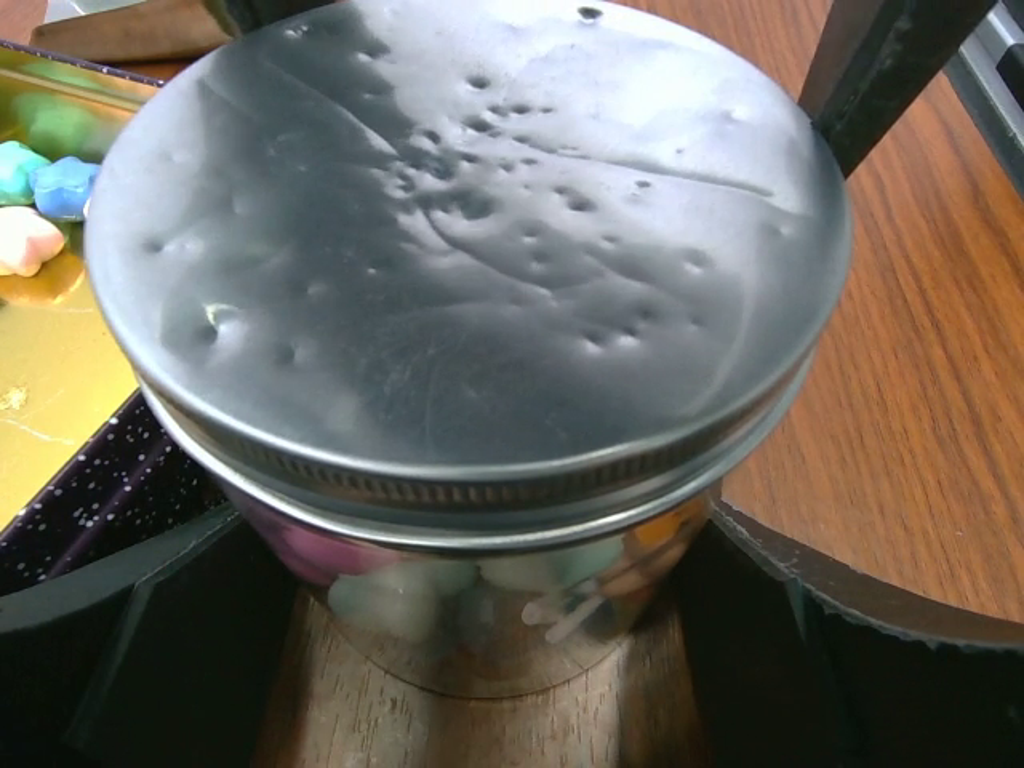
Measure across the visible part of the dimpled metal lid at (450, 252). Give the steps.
Actual size ≈ 7.7 cm
Opposite edges: (88, 252), (847, 252)
Size in pixels = 847 - 88 = 759 px
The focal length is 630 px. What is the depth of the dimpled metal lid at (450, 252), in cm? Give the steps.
Depth = focal length * actual size / size in pixels = 630 * 7.7 / 759 = 6.4 cm
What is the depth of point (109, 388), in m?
0.16
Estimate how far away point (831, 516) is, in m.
0.15
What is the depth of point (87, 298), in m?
0.18
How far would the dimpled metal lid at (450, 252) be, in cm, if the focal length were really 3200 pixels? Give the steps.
Depth = focal length * actual size / size in pixels = 3200 * 7.7 / 759 = 32.5 cm
